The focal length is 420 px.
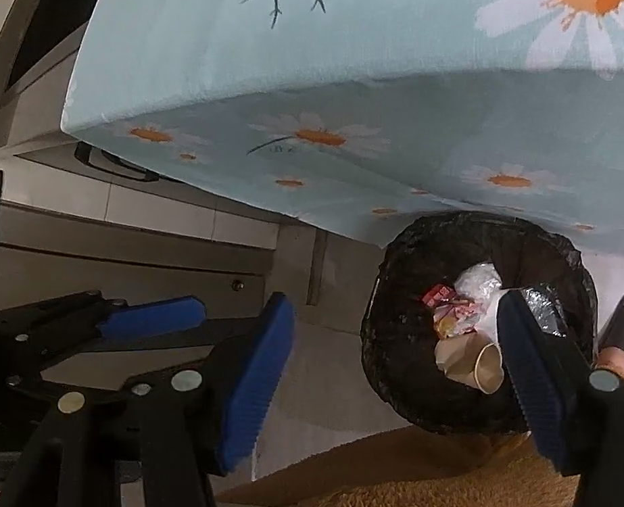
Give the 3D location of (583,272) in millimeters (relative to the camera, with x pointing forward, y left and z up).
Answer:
(336, -255, -26)

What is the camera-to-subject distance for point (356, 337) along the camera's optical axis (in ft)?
3.444

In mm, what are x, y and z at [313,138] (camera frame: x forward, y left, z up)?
(177, 0, 50)

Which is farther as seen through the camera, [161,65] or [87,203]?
[87,203]

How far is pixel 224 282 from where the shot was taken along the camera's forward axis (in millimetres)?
1078

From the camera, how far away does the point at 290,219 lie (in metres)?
1.179

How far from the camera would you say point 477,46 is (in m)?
0.083

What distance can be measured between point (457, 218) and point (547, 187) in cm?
21.8

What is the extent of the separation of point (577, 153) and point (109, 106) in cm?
21.8

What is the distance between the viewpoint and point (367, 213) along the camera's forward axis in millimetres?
451

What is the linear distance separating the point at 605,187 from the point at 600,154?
54 millimetres

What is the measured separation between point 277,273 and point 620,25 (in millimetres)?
1163

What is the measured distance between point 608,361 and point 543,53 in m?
0.830

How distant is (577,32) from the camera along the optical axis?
0.225ft

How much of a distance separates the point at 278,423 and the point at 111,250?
2.322ft

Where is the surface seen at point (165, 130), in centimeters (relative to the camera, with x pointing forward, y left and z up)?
(19.9, 7.7, 6.0)

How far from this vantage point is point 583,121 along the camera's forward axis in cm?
9.7

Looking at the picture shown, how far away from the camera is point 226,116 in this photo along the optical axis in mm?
162

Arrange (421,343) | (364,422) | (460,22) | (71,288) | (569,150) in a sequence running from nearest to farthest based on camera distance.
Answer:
(460,22), (569,150), (421,343), (71,288), (364,422)

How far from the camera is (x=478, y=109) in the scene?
0.109 meters

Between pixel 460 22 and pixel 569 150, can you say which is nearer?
pixel 460 22

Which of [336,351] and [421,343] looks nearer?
[421,343]

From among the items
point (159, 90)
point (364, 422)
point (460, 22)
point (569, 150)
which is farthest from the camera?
point (364, 422)
